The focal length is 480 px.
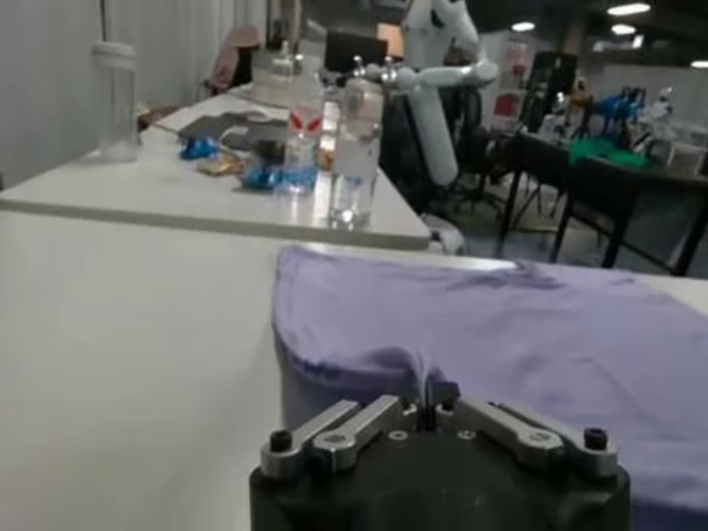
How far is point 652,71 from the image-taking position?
5001mm

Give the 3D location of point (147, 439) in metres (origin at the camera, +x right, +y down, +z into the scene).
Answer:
(-0.129, 0.110, 0.309)

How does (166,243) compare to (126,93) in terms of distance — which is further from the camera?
(126,93)

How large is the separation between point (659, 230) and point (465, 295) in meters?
2.15

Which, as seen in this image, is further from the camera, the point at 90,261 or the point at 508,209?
the point at 508,209

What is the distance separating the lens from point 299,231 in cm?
69.7

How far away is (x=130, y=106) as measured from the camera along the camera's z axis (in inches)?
35.80

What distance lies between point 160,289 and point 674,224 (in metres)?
2.40

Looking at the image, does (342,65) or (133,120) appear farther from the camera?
(342,65)

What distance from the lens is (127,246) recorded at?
57.2cm

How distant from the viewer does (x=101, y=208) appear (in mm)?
668

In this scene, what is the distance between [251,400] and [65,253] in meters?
0.32

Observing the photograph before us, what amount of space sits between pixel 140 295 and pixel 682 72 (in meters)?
6.21

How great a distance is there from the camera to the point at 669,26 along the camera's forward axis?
191.89 inches

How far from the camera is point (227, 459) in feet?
0.98

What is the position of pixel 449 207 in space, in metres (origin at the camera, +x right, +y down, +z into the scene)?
(0.780, -0.473, 3.811)

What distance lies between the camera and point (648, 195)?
209.2 centimetres
